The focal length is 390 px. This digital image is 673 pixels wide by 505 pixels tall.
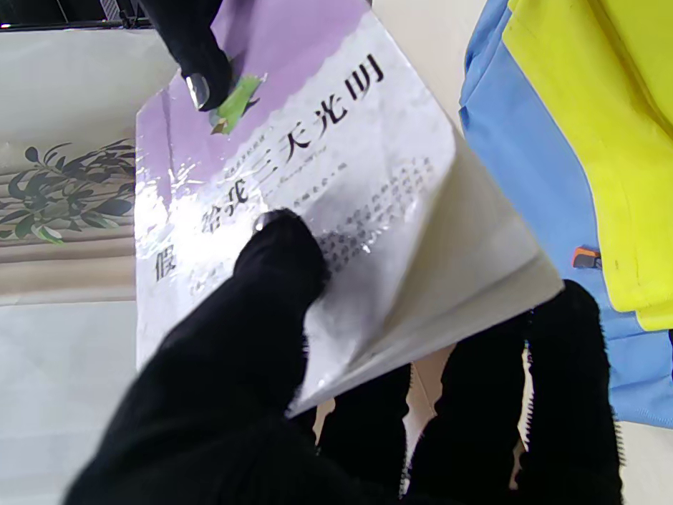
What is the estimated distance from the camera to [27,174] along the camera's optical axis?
0.789 meters

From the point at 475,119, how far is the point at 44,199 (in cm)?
75.6

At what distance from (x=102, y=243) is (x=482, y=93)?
2.033 ft

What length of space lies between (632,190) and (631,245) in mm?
33

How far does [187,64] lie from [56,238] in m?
0.631

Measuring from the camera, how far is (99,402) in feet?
1.645

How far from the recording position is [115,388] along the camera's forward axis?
0.513 meters

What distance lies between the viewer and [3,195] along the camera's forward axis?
0.750 metres

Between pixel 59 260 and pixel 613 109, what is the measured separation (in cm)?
74.6

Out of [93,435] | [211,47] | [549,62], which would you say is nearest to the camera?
[211,47]

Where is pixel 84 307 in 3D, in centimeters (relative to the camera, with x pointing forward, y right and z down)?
(59.3, -36.4, 8.1)

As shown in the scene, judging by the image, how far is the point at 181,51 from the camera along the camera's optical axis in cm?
18.8

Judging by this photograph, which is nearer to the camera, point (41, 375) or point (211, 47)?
point (211, 47)

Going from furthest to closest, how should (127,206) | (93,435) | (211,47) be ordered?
(127,206) > (93,435) > (211,47)

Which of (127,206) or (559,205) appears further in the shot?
(127,206)

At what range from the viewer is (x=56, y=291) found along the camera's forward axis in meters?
0.611

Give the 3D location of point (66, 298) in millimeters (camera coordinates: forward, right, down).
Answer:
(603, -397, 68)

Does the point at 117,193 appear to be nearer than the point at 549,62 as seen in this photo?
No

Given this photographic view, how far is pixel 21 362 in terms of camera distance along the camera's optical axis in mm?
541

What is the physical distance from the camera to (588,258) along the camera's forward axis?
26.4cm

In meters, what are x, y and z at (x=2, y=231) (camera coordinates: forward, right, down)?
(0.692, -0.558, -0.035)

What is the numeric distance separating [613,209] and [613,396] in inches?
5.05

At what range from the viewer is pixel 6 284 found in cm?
62.1
